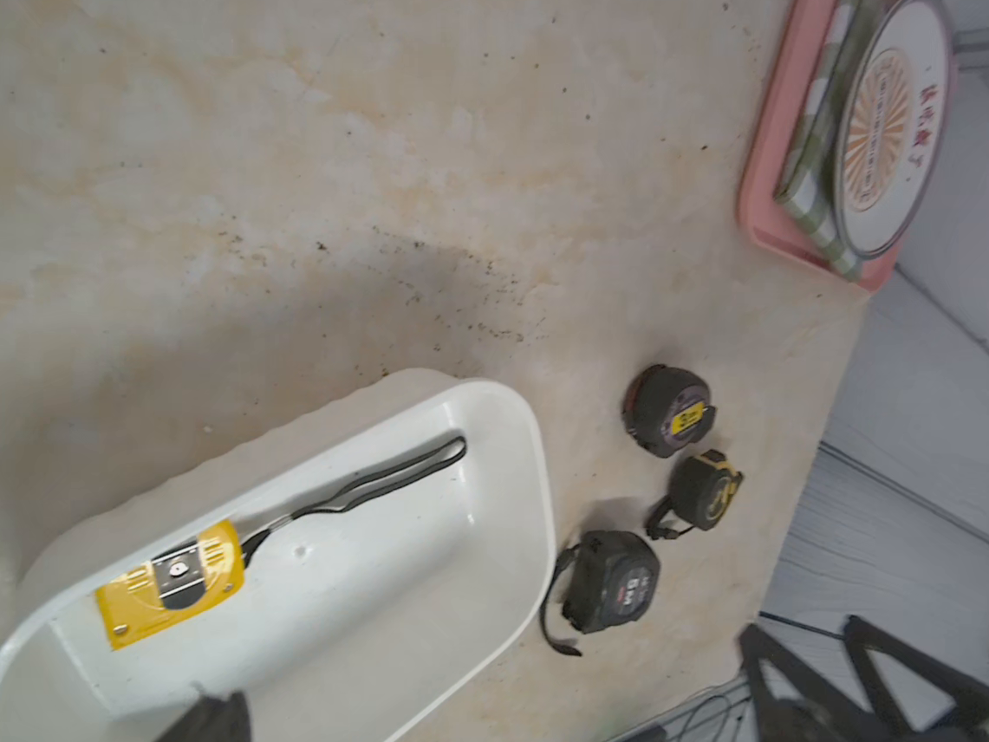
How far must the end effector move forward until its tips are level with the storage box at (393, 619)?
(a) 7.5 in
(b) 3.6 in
a

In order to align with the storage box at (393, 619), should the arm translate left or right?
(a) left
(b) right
a

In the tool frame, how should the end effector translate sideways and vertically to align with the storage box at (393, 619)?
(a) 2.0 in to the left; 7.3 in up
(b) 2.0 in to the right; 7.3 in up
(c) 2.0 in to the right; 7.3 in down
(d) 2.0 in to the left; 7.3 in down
d

